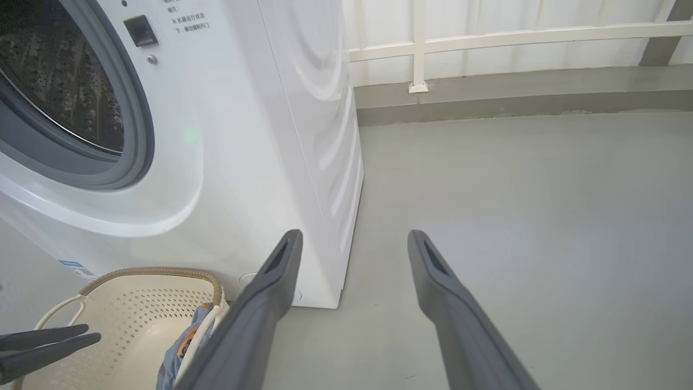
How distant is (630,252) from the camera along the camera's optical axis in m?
0.461

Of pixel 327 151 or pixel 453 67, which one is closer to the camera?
pixel 327 151

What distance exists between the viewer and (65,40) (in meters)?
0.443

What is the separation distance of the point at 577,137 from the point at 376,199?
2.110 feet

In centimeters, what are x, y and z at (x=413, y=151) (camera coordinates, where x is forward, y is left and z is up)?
(85.2, -21.7, 13.7)

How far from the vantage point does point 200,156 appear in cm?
27.5

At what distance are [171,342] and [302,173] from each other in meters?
0.445

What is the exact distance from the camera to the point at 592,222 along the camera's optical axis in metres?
0.527

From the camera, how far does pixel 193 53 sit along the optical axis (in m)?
0.201

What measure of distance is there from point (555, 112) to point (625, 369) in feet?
2.753

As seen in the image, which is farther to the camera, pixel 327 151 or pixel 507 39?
pixel 507 39

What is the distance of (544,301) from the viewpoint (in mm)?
426

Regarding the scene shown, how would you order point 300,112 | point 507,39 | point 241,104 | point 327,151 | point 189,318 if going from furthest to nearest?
1. point 507,39
2. point 189,318
3. point 327,151
4. point 300,112
5. point 241,104

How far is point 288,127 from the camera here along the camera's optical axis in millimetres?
271

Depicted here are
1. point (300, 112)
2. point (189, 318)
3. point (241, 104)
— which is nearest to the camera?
point (241, 104)

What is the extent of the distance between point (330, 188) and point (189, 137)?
0.675 feet

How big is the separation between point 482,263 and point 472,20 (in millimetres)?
818

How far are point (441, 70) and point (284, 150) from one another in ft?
3.309

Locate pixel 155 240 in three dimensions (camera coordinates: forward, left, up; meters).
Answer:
(0.394, 0.288, -0.071)

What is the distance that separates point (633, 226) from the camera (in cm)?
50.0

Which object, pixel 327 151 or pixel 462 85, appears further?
pixel 462 85

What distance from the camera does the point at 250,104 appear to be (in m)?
0.222

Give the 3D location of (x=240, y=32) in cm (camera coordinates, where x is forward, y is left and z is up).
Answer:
(19.4, 7.8, 12.0)
